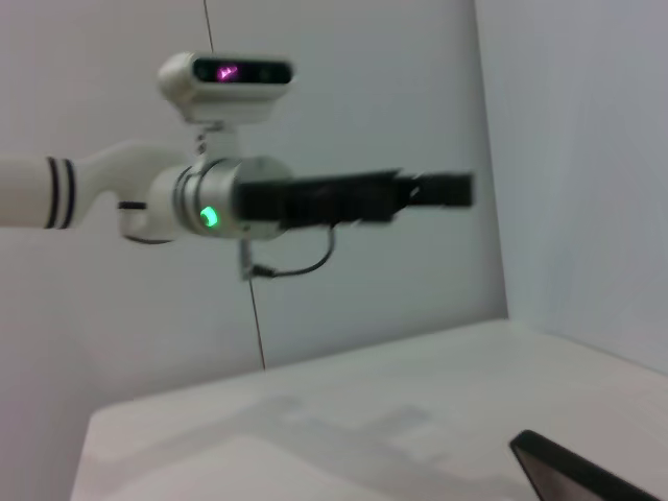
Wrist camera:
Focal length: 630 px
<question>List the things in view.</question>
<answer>white robot arm with a black gripper, mounted camera, cable, white table, pale wall panels, dark object at the bottom right edge</answer>
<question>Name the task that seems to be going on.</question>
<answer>No clear task; an arm is held over an empty-looking table</answer>
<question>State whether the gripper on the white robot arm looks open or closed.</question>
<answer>It looks closed, though it is blurry and seen from the side, so this is hard to confirm.</answer>
<question>What's the depth to the point seen at (585,475), in millimetres?</question>
<answer>353 mm.</answer>
